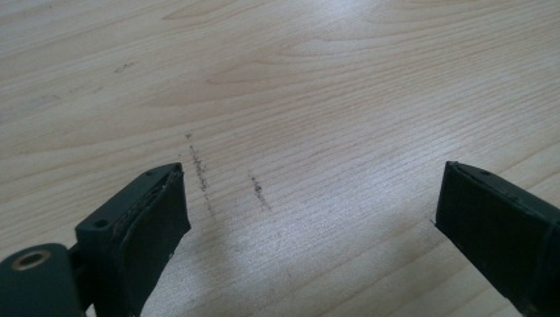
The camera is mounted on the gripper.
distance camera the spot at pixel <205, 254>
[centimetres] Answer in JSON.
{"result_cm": 11.2}
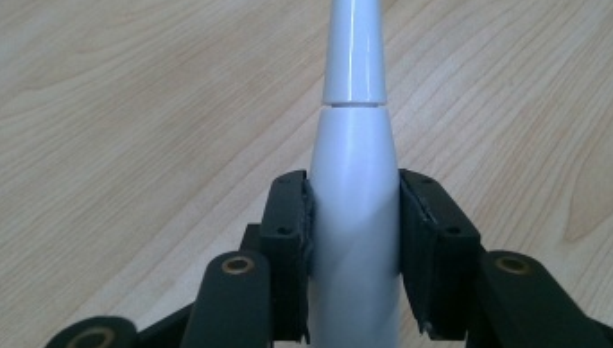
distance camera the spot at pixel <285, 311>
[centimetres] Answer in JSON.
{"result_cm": 7.7}
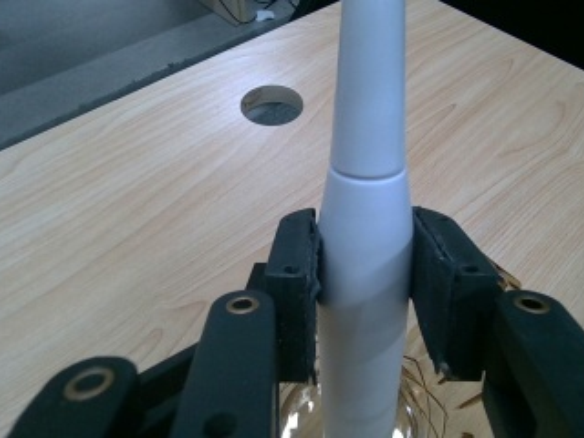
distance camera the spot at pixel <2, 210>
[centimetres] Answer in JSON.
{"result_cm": 25.9}
